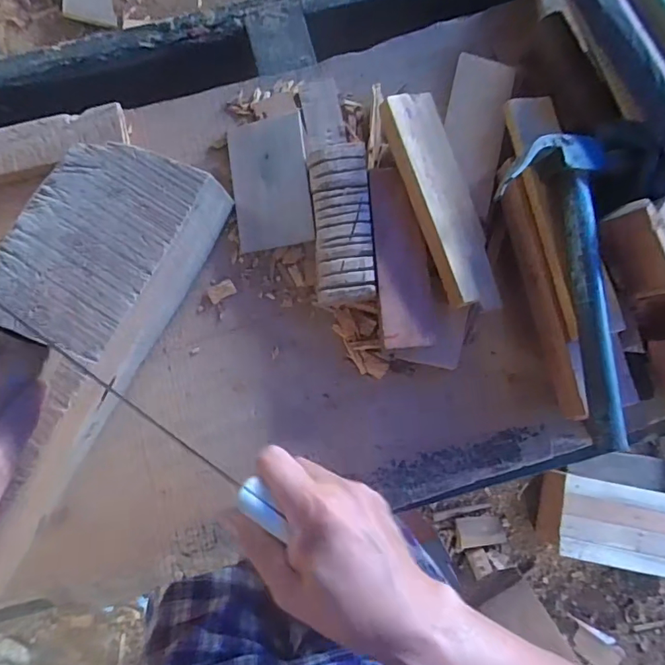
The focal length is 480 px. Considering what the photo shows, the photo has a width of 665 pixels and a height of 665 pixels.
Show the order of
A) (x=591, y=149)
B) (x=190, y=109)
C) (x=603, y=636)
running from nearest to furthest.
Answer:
(x=591, y=149), (x=190, y=109), (x=603, y=636)

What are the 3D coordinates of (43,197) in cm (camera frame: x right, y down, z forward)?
(-21.1, -9.9, 35.0)

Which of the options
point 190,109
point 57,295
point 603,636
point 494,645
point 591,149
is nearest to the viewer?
point 494,645

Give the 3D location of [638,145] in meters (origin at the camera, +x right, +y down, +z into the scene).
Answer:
(0.240, -0.146, 0.375)

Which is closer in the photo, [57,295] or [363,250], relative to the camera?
[57,295]

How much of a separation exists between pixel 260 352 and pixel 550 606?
95.7 centimetres

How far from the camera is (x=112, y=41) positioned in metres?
0.483

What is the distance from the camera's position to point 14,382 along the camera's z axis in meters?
0.289

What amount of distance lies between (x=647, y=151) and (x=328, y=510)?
35.9cm

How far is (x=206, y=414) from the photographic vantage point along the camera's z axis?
0.409m

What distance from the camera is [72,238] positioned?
0.345 metres

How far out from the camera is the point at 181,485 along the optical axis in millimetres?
398

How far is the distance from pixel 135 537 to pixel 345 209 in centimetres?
31.9

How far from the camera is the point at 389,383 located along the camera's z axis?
409mm

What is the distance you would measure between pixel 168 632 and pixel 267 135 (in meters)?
0.504

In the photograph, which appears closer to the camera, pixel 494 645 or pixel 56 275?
pixel 494 645

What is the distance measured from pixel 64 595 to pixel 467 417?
0.357 metres

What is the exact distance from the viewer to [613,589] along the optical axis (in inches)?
39.54

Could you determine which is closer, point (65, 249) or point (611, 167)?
point (65, 249)

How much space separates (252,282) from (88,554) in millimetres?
260

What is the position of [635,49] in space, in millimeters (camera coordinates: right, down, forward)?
(230, -214, 363)

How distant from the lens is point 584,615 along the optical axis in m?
0.998

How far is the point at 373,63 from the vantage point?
0.470 metres
